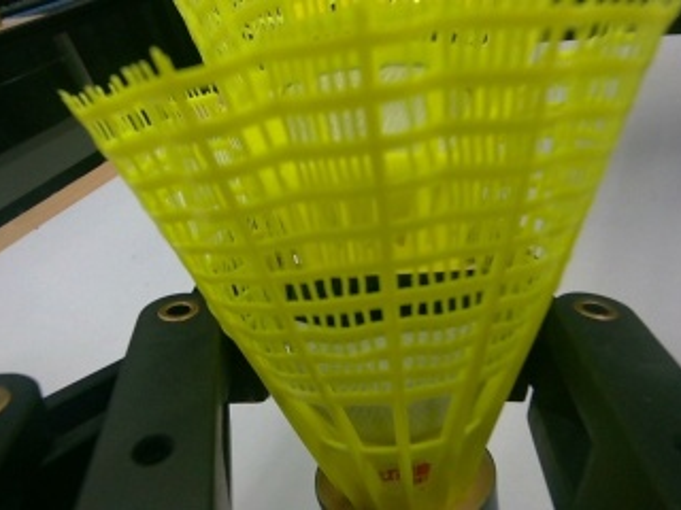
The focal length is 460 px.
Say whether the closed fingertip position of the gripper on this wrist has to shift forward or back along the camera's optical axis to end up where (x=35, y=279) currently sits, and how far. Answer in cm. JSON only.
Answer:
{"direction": "forward", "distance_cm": 20.2}

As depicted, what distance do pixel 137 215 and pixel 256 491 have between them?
0.837 feet

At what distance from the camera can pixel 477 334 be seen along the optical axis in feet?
0.205

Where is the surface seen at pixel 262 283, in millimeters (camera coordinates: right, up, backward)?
(-10, -4, -61)

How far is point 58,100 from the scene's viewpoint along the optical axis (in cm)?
155.7

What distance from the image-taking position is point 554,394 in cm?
8.0

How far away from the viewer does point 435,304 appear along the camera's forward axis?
0.061m

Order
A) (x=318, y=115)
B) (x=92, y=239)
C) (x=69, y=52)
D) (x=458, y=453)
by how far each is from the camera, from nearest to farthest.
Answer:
(x=318, y=115) < (x=458, y=453) < (x=92, y=239) < (x=69, y=52)

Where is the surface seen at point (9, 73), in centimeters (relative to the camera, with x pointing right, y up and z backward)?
(-105.8, 58.2, -143.6)

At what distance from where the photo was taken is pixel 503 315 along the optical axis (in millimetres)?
64

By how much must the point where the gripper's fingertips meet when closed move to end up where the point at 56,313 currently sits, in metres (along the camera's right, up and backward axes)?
(-0.181, -0.034, -0.165)

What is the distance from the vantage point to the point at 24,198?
1.550m

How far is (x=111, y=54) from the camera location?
1.700 meters

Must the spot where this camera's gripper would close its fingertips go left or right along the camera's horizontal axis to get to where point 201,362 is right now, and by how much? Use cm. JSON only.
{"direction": "left", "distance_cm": 2.8}

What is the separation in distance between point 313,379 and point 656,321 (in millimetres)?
186

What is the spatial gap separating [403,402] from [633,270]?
198mm

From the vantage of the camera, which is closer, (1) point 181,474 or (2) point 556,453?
(1) point 181,474

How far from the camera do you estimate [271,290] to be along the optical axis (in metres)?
0.061

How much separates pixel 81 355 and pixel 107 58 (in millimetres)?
1791

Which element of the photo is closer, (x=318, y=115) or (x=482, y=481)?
(x=318, y=115)

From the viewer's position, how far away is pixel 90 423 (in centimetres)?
6.8

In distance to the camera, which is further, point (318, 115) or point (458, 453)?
point (458, 453)

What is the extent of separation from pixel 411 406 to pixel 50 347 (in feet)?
0.833

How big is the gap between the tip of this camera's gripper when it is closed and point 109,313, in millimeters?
214

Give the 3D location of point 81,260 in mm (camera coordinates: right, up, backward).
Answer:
(-183, -4, -321)

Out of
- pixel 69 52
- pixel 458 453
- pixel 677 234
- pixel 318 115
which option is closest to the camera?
pixel 318 115

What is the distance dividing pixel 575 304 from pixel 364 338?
0.042m
